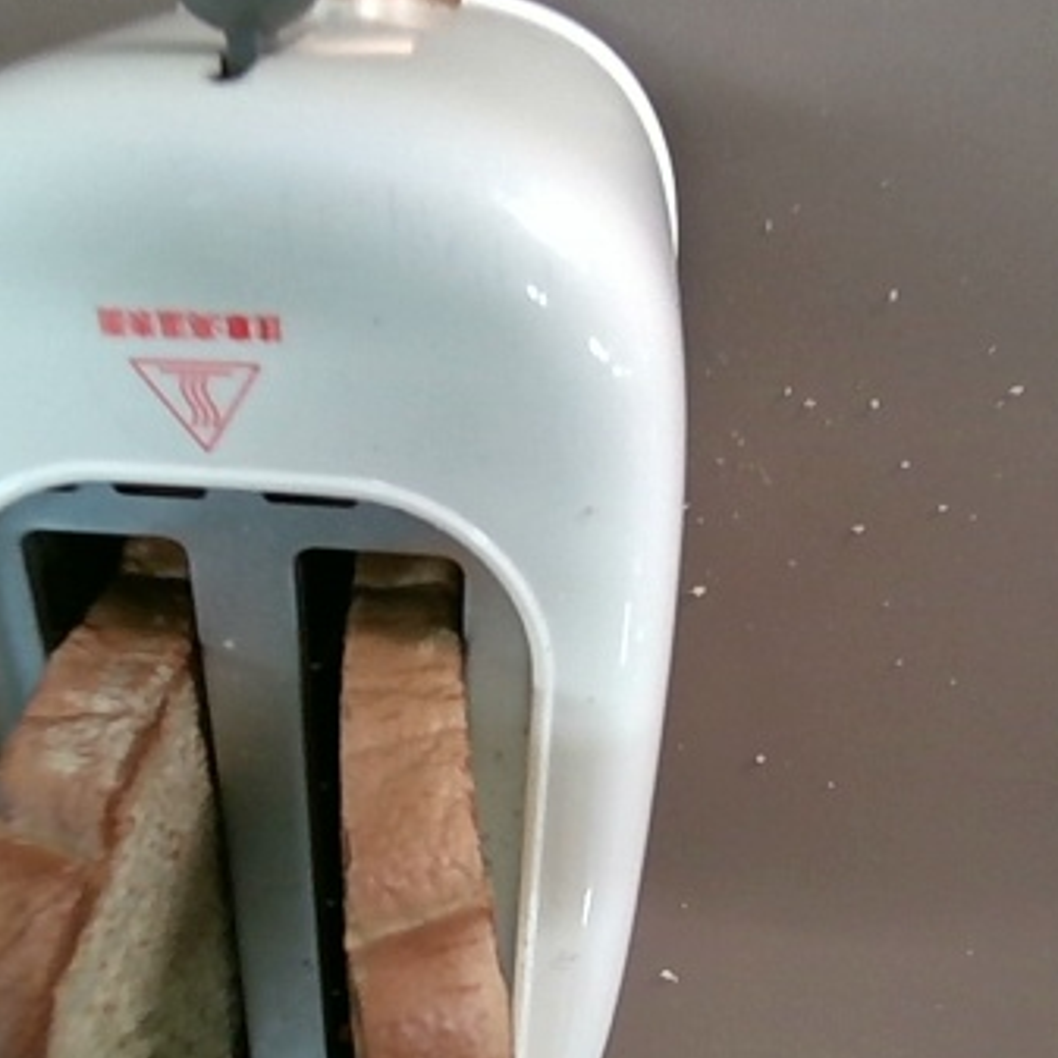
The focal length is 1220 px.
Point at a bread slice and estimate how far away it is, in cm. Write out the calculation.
Position in the image: (431, 1018)
Edges: (347, 893), (488, 880)
Size in the image = sqrt((488 - 347)^2 + (893 - 880)^2) = 142 px
Actual size: about 1.7 cm
Depth = focal length * actual size / size in the image = 1220 * 1.7 / 142 = 14.6 cm
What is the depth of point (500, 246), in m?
0.152
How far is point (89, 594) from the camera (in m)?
0.202
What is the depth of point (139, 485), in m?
0.176
